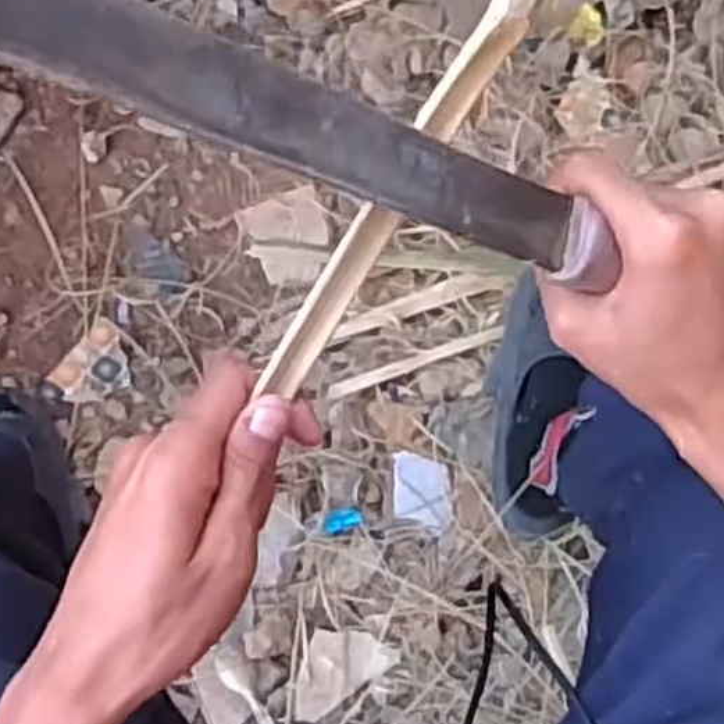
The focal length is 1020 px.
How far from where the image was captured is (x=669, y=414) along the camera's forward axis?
1.443 feet

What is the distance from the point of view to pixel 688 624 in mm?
527

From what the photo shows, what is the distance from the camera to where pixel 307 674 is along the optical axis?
1.00 meters

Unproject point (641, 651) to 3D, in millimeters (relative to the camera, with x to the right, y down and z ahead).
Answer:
(158, 164, 557)

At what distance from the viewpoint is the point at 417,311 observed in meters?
1.10

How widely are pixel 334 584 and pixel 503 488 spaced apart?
0.656 feet

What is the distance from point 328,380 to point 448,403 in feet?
0.43

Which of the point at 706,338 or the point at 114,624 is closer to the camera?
the point at 114,624

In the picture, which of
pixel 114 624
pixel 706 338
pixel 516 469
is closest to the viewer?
pixel 114 624

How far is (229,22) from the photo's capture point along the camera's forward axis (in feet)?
4.13

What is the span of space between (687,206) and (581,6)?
0.89 meters

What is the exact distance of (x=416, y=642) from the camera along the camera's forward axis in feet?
3.28

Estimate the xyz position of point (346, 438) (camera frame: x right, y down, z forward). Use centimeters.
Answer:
(-1.6, 8.3, 107.2)

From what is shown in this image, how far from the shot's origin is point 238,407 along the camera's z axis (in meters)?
0.40

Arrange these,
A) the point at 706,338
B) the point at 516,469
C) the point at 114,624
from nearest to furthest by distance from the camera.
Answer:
the point at 114,624 → the point at 706,338 → the point at 516,469

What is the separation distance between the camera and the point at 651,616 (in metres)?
0.56

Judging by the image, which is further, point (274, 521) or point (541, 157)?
point (541, 157)

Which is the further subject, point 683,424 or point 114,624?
point 683,424

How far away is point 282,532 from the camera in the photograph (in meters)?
1.03

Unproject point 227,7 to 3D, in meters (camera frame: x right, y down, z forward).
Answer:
(-0.161, -0.421, 1.263)

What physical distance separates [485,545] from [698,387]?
0.64 m

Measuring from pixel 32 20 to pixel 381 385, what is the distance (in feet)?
2.61

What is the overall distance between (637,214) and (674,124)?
82.0 centimetres
